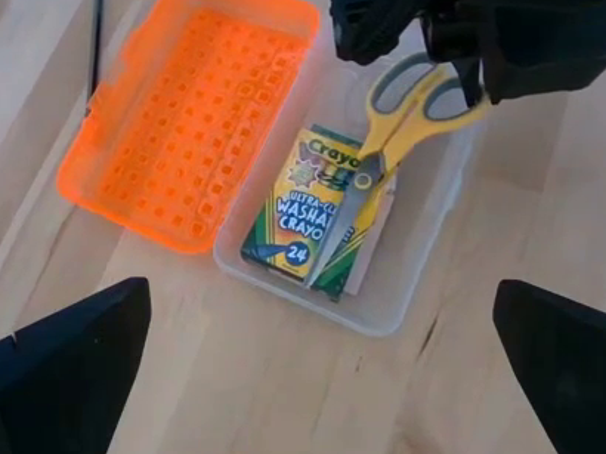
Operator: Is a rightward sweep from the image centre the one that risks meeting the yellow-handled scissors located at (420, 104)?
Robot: yes
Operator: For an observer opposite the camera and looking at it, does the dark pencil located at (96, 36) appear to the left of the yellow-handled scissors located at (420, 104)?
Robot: no
